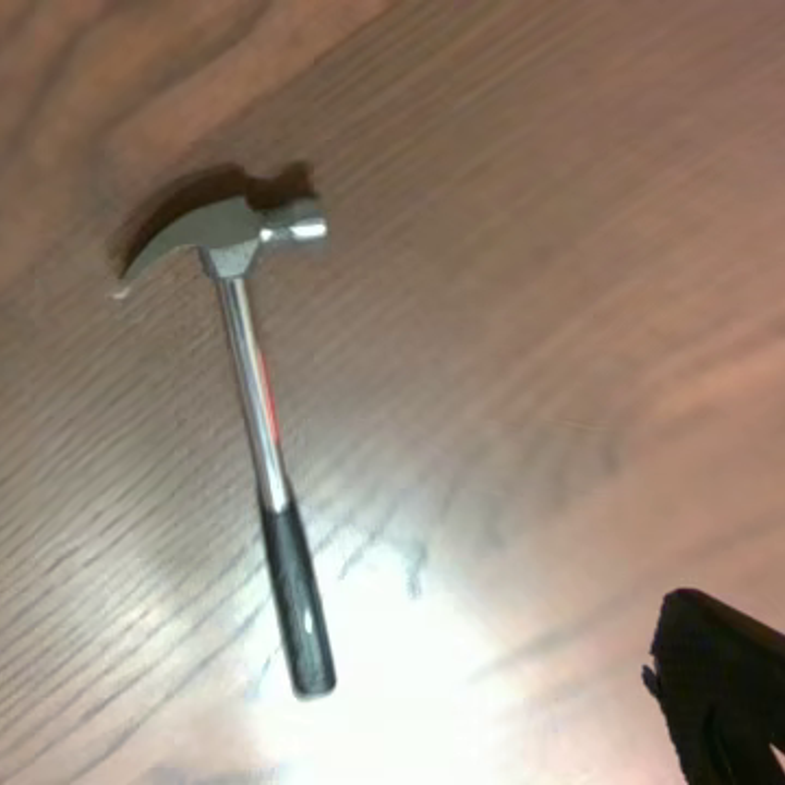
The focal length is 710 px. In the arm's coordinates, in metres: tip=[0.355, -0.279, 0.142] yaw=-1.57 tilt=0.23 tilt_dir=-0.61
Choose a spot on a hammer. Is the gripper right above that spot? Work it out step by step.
Hammer: at (234, 230)
Where the gripper would land: (252, 393)
Error right in the picture ~ -0.006 m
Error up in the picture ~ 0.052 m
Picture right, in the arm's axes = (cos(yaw), sin(yaw)) = (cos(-1.57), sin(-1.57)) = (0.001, -1.000)
Picture up, in the arm's axes = (-sin(yaw), cos(yaw)) = (1.000, 0.001)
Move = error right * picture right + error up * picture up = -0.006 * (0.001, -1.000) + 0.052 * (1.000, 0.001) = (0.052, 0.006) m
Target = tip + move = (0.355, -0.279) + (0.052, 0.006) = (0.407, -0.273) m
Length of the move = sqrt(0.052**2 + 0.006**2) = 0.052 m
Lined up (within 0.02 m)? 0.052 >= 0.02, so no
